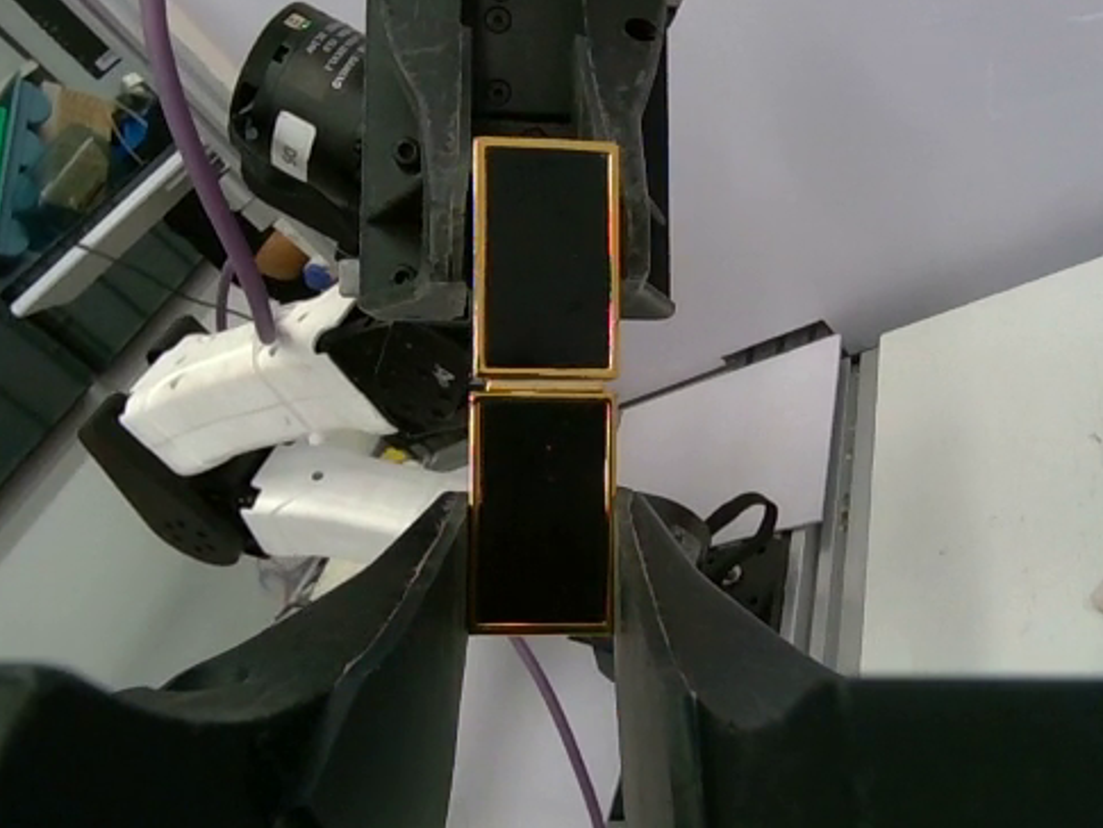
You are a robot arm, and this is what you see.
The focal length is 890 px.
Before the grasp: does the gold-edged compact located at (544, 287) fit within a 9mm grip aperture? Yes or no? No
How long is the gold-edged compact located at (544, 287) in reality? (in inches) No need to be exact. 3in
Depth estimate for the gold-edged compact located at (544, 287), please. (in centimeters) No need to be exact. 14cm
